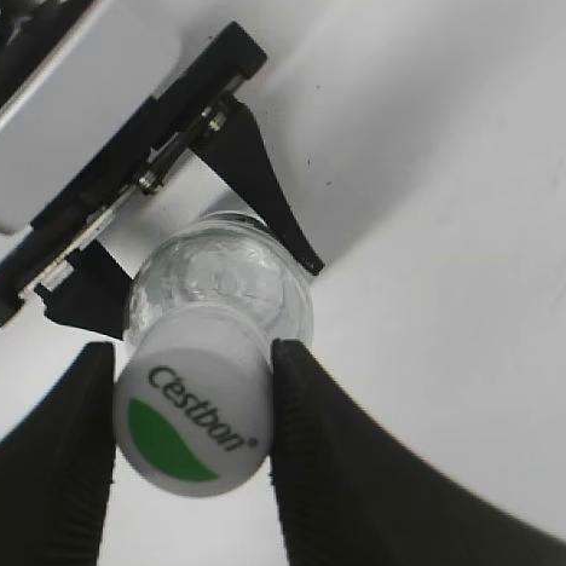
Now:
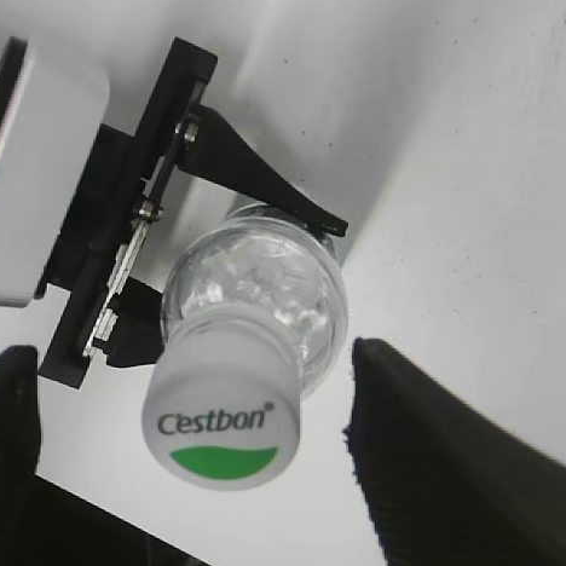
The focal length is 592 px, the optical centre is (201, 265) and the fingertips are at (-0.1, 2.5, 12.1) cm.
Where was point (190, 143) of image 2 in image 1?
[212, 131]
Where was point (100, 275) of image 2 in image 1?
[72, 225]
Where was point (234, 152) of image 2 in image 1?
[252, 158]
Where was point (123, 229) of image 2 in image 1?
[114, 190]
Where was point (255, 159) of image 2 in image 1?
[268, 170]
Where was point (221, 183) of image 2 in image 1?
[229, 182]
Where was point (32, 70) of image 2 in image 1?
[109, 5]
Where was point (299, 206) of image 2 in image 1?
[289, 232]
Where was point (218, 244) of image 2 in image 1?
[208, 240]
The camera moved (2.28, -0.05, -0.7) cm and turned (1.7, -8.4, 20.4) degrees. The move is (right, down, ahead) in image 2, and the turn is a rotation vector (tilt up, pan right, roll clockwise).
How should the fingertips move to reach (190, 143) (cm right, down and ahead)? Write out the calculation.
Same point in image 1: (212, 131)
Lens distortion: small
Without the rotation = (212, 131) rotated by (-1.7, 8.4, -20.4) degrees = (253, 137)
Shift in x = 253 − 190 = 63 px
Pixels from centre = 253 − 201 = 52 px
Depth = (focal length × move right − pixels from centre × move ahead) / shift = (592 × 2.28 − 52 × (-0.7)) / 63 = (1349.76 − (-36.4)) / 63 = 1386.16 / 63 = 22.0 cm
Right of the camera = (x − centre x) × depth / focal length = (190 − 201) × 22.0 / 592 = -0.4 cm
Down from the camera = (y − centre y) × depth / focal length = (143 − 265) × 22.0 / 592 = -4.5 cm
From the fingertips = (right, down, depth) − fingertips = (-0.4, -4.5, 22.0) − (-0.1, 2.5, 12.1) = (-0.3, -7.0, 9.9) cm
If I closed now, would that point be between the fingertips? no
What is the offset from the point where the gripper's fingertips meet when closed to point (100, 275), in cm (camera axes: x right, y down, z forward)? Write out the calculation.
Same point in image 1: (72, 225)
Lens distortion: small
Without the rotation = (72, 225) rotated by (-1.7, 8.4, -20.4) degrees = (156, 274)
Shift in x = 156 − 100 = 56 px
Pixels from centre = 156 − 201 = -45 px
Depth = (focal length × move right − pixels from centre × move ahead) / shift = (592 × 2.28 − (-45) × (-0.7)) / 56 = (1349.76 − 31.5) / 56 = 1318.26 / 56 = 23.5 cm
Right of the camera = (x − centre x) × depth / focal length = (100 − 201) × 23.5 / 592 = -4.0 cm
Down from the camera = (y − centre y) × depth / focal length = (275 − 265) × 23.5 / 592 = 0.4 cm
From the fingertips = (right, down, depth) − fingertips = (-4.0, 0.4, 23.5) − (-0.1, 2.5, 12.1) = (-3.9, -2.1, 11.4) cm
If I closed now, would that point be between the fingertips? no
